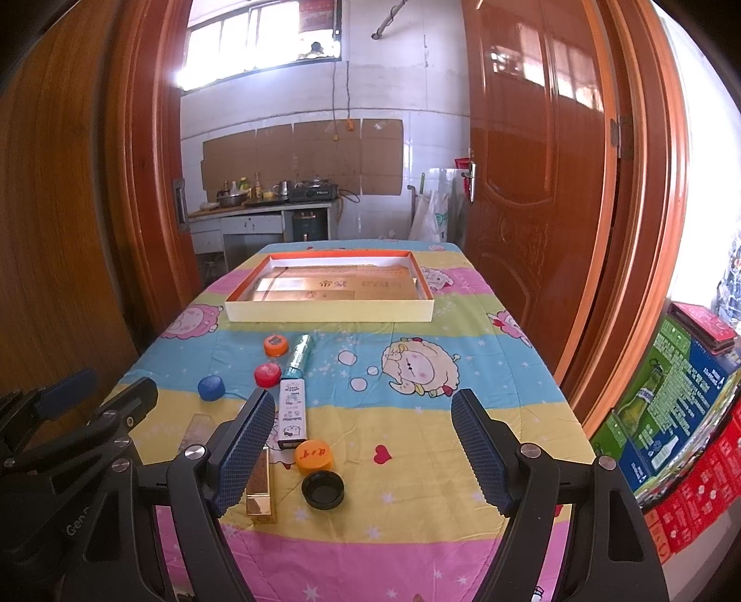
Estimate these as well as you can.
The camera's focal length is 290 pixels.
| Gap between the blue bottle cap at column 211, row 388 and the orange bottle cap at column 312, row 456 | 4.4 inches |
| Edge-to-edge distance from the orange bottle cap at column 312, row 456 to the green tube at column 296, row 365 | 3.4 inches |
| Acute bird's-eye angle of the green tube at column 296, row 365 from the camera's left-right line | 88 deg |
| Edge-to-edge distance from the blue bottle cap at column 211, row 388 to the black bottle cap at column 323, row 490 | 5.4 inches |
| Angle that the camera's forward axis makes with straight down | 63 deg |
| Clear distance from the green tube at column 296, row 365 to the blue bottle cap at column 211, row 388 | 2.5 inches |
